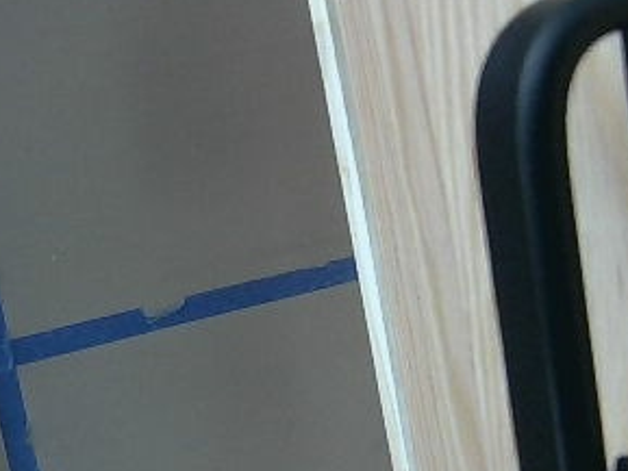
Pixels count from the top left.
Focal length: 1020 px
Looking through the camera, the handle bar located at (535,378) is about 14 centimetres away.
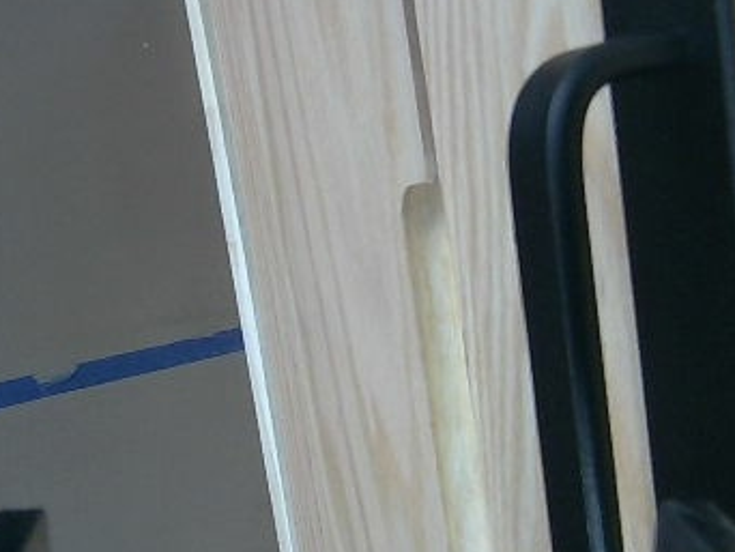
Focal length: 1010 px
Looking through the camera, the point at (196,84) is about 40 centimetres away.
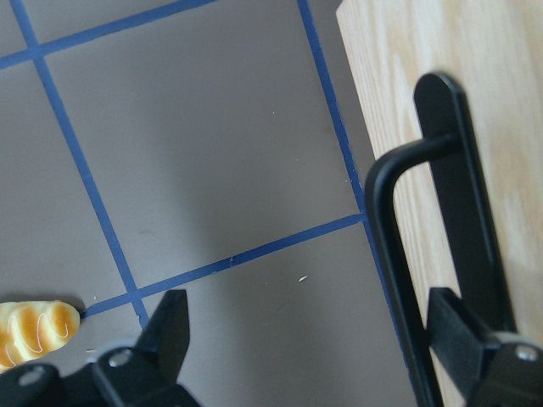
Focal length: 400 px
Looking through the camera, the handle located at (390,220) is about 14 centimetres away.
